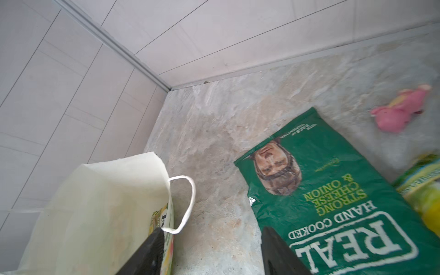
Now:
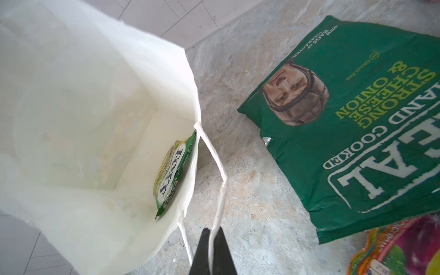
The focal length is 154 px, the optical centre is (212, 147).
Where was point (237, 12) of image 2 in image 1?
[247, 66]
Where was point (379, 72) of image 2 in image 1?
[336, 175]
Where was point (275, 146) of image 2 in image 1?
[257, 207]
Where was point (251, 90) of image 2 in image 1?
[247, 146]
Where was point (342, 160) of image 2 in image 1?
[301, 235]
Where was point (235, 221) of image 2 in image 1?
[220, 256]
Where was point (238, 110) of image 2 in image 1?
[234, 163]
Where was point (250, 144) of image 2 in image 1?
[240, 195]
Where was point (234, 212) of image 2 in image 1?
[220, 249]
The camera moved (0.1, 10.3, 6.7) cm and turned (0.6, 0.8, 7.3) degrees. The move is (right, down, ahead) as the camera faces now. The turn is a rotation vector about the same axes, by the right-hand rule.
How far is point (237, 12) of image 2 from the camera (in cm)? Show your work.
Same point in image 1: (247, 66)
Lens distortion: small, but non-square pixels can throw off triangulation
Estimated depth ≈ 43.2 cm
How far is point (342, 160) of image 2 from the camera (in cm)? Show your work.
Same point in image 1: (301, 235)
Lens distortion: small, but non-square pixels can throw off triangulation
Estimated depth ≈ 18.7 cm
